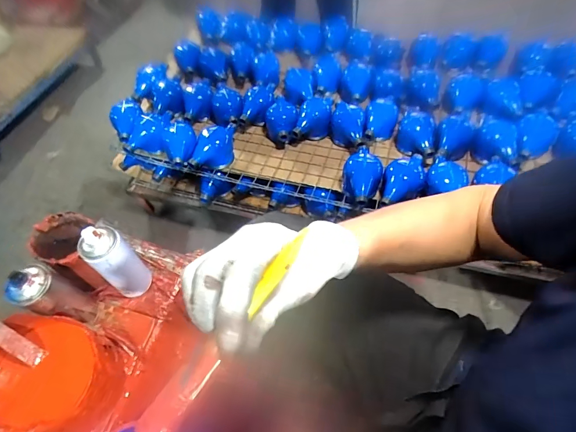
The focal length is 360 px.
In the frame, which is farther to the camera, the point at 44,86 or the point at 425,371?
the point at 44,86

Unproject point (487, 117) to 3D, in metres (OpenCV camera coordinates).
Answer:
(0.435, -0.216, 0.796)

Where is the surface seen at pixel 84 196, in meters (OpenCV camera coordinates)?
(-0.632, -0.061, 1.095)

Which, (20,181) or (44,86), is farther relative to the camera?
(44,86)

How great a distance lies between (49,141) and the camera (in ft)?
4.014

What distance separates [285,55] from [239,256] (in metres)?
0.956

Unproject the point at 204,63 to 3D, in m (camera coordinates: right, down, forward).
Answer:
(-0.244, -0.448, 1.044)

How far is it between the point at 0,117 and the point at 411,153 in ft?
4.380

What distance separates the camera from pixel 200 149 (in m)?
0.841

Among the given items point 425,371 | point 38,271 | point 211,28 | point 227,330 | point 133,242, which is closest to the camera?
point 227,330

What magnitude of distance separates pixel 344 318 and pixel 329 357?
0.053 meters

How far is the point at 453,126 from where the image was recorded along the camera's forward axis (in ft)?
2.582

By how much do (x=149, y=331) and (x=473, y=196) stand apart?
550 mm

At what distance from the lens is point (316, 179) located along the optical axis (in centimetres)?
82.0

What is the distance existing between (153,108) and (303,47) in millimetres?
482

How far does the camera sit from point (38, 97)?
128.0cm

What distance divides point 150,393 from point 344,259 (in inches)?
18.24

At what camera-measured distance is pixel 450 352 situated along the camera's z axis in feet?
1.481

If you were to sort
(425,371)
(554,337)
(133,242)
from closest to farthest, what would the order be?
(554,337) → (425,371) → (133,242)

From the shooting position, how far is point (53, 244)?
644 mm

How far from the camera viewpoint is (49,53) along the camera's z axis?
55.19 inches

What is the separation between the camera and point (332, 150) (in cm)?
88.5

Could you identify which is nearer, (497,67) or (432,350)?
(432,350)
